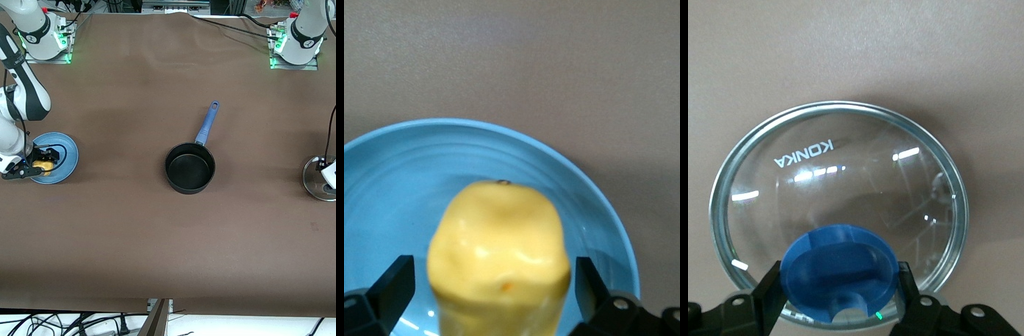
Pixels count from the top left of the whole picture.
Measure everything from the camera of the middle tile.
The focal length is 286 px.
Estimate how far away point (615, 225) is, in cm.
14.6
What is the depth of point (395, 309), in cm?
12.7
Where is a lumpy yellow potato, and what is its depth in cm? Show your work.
Position in the image: (499, 259)
Edge pixels: (427, 258), (568, 258)
Apparent size = 568 - 427 = 141 px
True size ≈ 6.9 cm
Depth = focal length · true size / apparent size = 286 · 6.9 / 141 = 14.0 cm
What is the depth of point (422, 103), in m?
0.16
